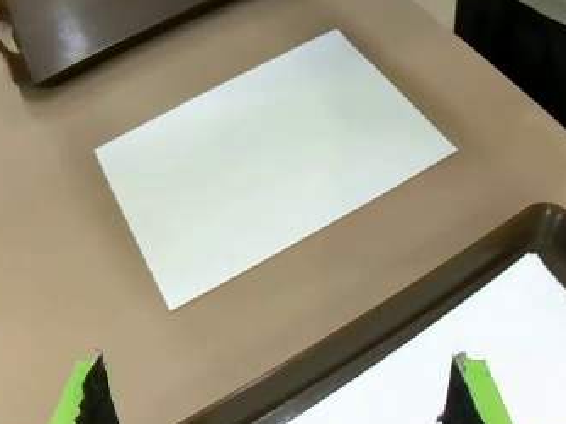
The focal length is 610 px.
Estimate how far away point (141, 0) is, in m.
0.744
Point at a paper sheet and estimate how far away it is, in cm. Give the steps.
Position in the image: (305, 138)
Opposite edges: (132, 230), (397, 90)
Size in pixels = sqrt((397 - 132)^2 + (230 - 90)^2) = 300 px
Real size ≈ 29.3 cm
Depth = focal length * real size / size in pixels = 610 * 29.3 / 300 = 59.6 cm
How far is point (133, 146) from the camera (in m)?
0.609
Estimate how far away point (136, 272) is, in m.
0.525
